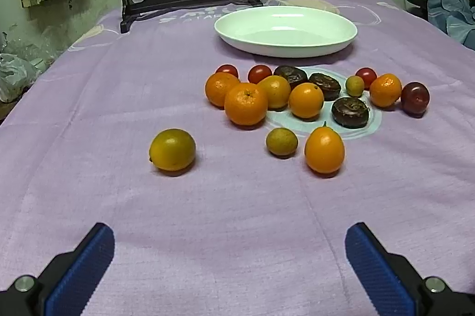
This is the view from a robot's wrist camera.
**Question:** Which way would you flick the yellow-green citrus, right or left from the camera's view, to shrink its gap to the dark red plum?
1. right
2. left
**Answer:** 1

**Question:** If the dark red plum were knocked straight sideways toward the farther of the photo's left and right edges, which edge would it head for, right or left?
1. left
2. right
**Answer:** 1

**Question:** If this image loads line by line from the bottom up, which of the dark red plum or the yellow-green citrus appears on screen first?
1. the dark red plum
2. the yellow-green citrus
**Answer:** 2

